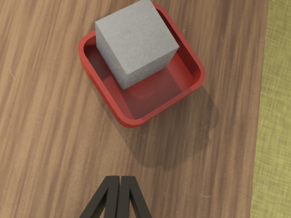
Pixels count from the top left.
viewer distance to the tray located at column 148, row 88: 30.3 centimetres
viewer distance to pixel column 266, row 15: 34.6 centimetres
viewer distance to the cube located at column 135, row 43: 24.9 centimetres
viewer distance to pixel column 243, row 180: 30.3 centimetres
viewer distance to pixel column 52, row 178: 27.4 centimetres
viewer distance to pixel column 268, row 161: 31.1 centimetres
